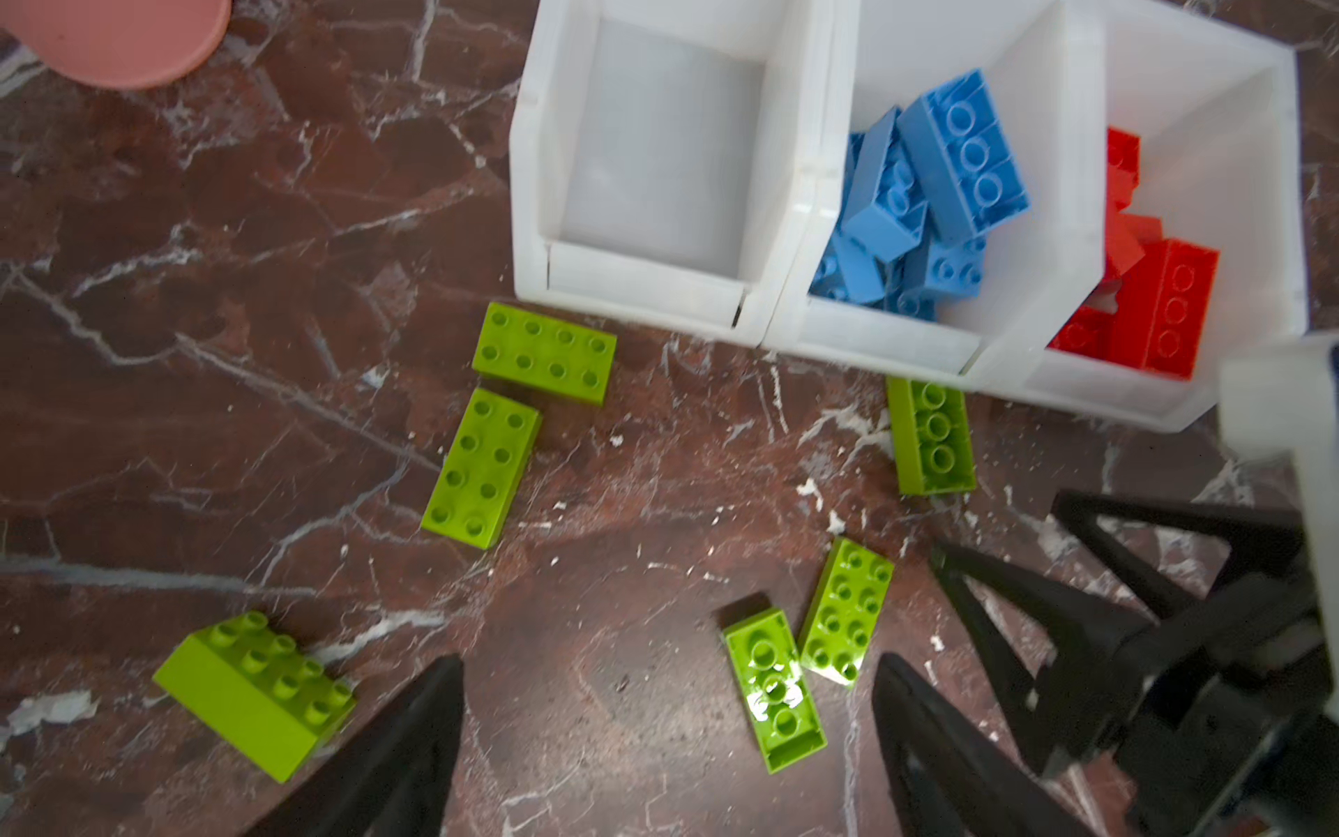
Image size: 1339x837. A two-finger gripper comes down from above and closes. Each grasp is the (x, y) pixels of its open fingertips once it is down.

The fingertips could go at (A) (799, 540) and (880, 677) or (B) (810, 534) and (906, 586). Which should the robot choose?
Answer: A

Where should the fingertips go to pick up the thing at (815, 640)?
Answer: [[764, 566], [866, 701]]

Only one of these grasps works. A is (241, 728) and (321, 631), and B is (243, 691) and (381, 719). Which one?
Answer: A

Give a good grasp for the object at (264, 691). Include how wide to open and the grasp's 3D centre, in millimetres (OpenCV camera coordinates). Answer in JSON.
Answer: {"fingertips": [[219, 596], [358, 746]], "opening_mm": 88, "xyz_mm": [-168, 106, 208]}

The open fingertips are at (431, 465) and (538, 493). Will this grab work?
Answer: Yes

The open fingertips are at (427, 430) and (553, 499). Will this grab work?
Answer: Yes

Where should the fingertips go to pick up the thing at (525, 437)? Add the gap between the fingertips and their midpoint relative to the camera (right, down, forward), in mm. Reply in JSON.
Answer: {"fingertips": [[435, 448], [542, 488]], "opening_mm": 54, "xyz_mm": [-87, 24, 231]}

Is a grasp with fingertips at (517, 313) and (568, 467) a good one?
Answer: No

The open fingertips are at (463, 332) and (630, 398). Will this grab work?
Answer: Yes

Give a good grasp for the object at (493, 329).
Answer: [[471, 326], [624, 396]]

